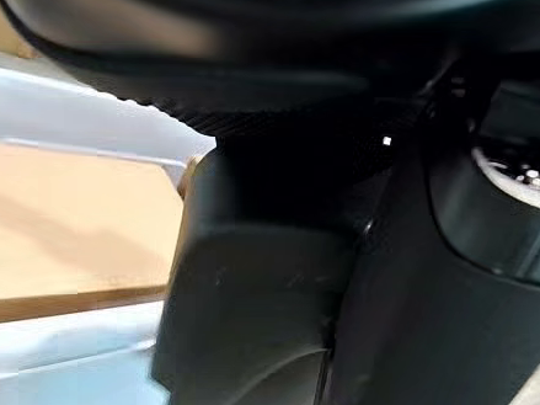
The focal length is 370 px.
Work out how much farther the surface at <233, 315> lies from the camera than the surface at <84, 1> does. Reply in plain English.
It's 0.034 metres farther away.
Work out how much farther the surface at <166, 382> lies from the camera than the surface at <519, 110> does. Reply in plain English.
It's 0.061 metres farther away.
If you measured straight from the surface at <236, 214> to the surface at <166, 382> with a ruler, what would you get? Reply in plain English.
It's about 0.063 metres.
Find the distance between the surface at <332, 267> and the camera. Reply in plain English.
Depth: 0.074 metres.
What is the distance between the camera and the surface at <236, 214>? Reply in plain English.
0.076 metres from the camera.
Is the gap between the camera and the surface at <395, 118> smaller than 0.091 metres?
Yes.
